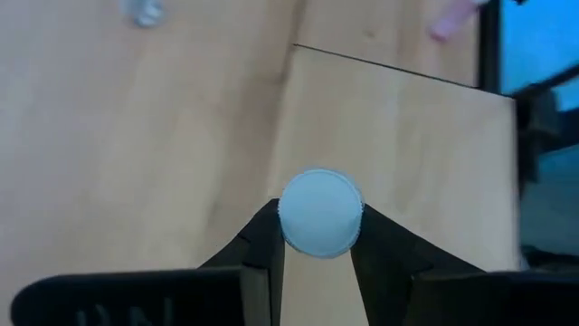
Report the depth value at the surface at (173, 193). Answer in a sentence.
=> The camera sees the surface at (173, 193) at a depth of 240mm.
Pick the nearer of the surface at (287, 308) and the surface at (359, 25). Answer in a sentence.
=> The surface at (287, 308) and the surface at (359, 25) differ in depth, and the closer of them is the surface at (287, 308).
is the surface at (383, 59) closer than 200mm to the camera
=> no
